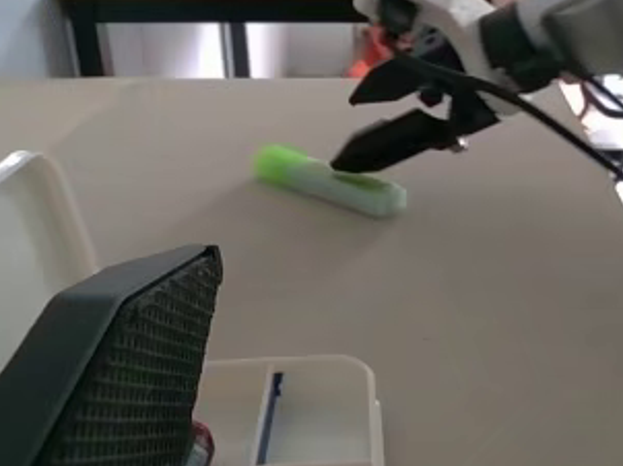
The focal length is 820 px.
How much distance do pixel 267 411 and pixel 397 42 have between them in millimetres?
264

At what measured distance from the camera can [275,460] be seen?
1.000 feet

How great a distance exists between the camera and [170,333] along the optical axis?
0.294 feet

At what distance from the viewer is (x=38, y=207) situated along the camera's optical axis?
25.6cm

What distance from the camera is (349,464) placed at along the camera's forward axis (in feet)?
0.920

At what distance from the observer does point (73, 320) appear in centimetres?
7.7

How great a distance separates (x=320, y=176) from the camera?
0.524 m

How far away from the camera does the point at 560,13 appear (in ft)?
1.321

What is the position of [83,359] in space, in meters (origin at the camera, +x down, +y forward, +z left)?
(0.011, 0.071, 0.019)

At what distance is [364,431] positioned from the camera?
317 mm

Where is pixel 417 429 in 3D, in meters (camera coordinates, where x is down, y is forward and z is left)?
(0.079, 0.323, -0.043)

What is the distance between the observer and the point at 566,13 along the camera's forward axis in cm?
40.0

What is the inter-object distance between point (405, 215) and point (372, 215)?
22mm

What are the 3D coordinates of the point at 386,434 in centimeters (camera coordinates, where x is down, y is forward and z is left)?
(8.0, 32.2, -3.0)
